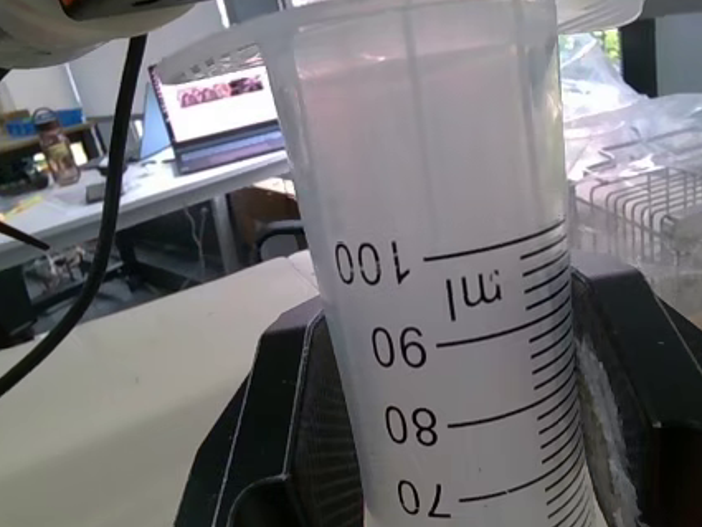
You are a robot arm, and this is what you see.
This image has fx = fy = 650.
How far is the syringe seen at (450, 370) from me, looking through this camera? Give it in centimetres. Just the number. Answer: 7.6
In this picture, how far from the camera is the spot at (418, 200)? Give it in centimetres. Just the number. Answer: 7.2
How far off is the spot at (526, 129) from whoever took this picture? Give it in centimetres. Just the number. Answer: 7.3
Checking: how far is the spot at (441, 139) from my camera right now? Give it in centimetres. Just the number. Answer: 7.1
